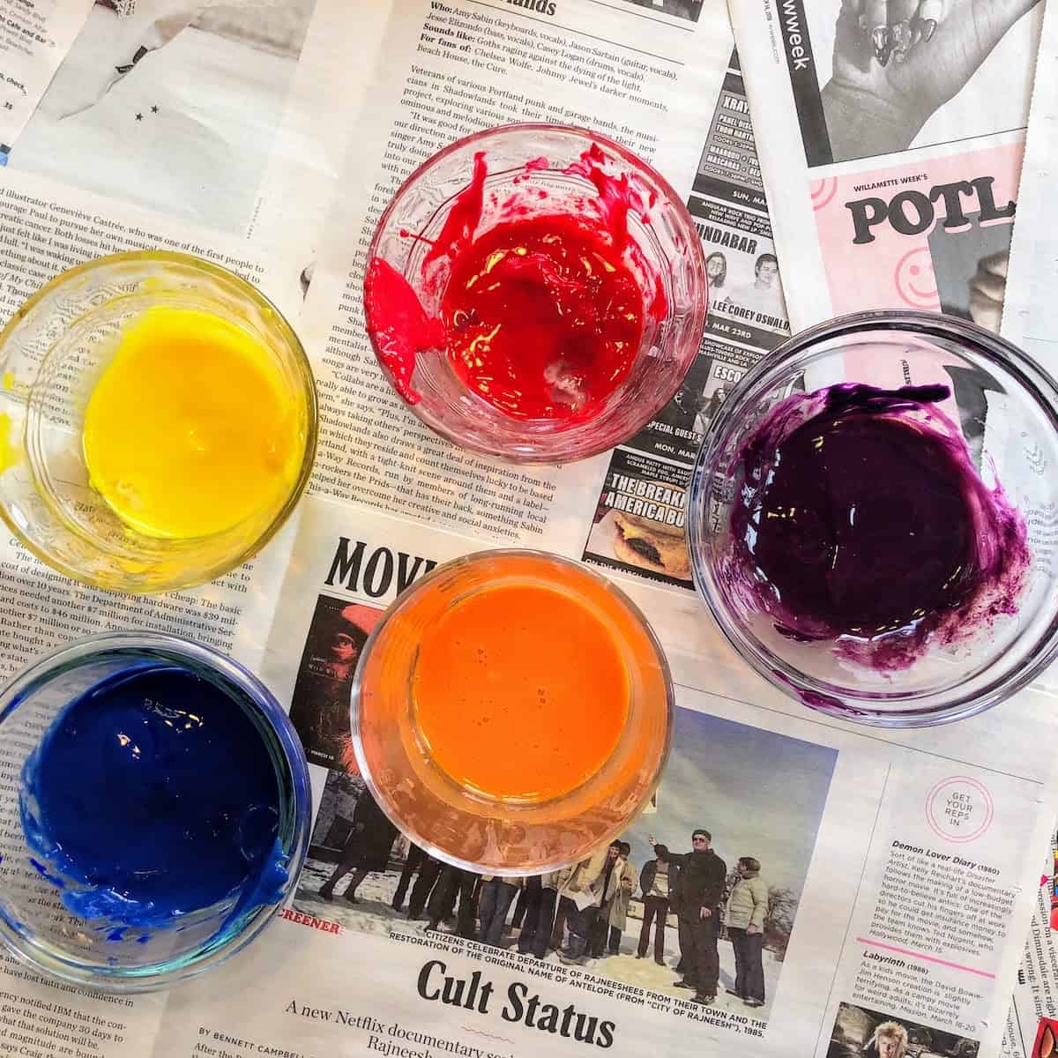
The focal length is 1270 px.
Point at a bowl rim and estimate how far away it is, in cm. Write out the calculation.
Location: (630, 163)
Edge pixels: (551, 465), (557, 122)
Span in pixels = √((557 - 551)² + (465 - 122)²) = 343 px
Physical span ≈ 8.7 cm
Depth = focal length · physical span / span in pixels = 1270 · 8.7 / 343 = 32.2 cm
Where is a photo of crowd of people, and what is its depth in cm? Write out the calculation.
Location: (617, 890)
Edge pixels: (295, 899), (808, 861)
Span in pixels = √((808 - 295)² + (899 - 861)²) = 514 px
Physical span ≈ 14.0 cm
Depth = focal length · physical span / span in pixels = 1270 · 14.0 / 514 = 34.6 cm
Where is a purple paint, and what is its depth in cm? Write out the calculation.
Location: (872, 525)
Edge pixels: (747, 440), (1014, 612)
Span in pixels = √((1014 - 747)² + (612 - 440)²) = 318 px
Physical span ≈ 8.3 cm
Depth = focal length · physical span / span in pixels = 1270 · 8.3 / 318 = 33.1 cm
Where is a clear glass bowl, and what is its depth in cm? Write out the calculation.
Location: (557, 197)
Edge pixels: (485, 133), (612, 444)
Span in pixels = √((612 - 485)² + (444 - 133)²) = 336 px
Physical span ≈ 8.7 cm
Depth = focal length · physical span / span in pixels = 1270 · 8.7 / 336 = 32.9 cm
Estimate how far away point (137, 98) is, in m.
0.343
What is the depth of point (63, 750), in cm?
33.3
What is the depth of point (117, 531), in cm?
33.5
